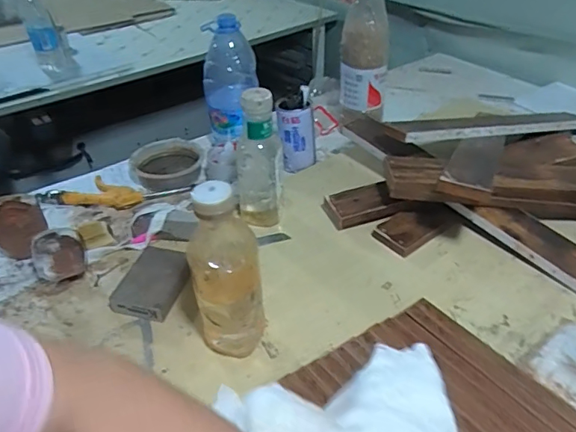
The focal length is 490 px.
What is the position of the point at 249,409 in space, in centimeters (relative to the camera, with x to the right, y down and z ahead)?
(-3.1, 15.2, 38.9)

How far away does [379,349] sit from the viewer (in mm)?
480

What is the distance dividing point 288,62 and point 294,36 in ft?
0.369

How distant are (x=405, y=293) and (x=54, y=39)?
1112 mm

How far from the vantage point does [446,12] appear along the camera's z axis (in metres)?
1.280

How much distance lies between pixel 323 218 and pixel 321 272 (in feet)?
0.416

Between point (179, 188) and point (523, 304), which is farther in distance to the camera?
point (179, 188)

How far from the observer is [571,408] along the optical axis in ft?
1.443

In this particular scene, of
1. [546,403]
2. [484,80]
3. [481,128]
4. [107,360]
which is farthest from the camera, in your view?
[484,80]

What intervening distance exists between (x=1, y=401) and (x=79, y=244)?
49.0 centimetres

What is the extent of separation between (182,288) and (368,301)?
0.235m

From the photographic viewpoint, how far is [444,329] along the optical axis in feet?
1.660

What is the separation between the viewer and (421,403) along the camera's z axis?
1.377 feet

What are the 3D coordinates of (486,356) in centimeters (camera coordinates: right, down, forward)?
(19.6, 13.8, 48.4)

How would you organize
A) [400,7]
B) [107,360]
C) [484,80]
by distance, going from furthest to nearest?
[400,7] → [484,80] → [107,360]

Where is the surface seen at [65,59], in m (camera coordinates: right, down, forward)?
(-0.595, -0.418, 1.289)

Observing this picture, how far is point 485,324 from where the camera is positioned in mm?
591

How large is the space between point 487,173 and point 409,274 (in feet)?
0.575

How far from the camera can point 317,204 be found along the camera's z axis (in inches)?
30.88

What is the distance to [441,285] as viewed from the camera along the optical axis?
0.638m

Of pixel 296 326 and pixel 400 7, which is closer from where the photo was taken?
pixel 296 326

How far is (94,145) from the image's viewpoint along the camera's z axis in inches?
66.89
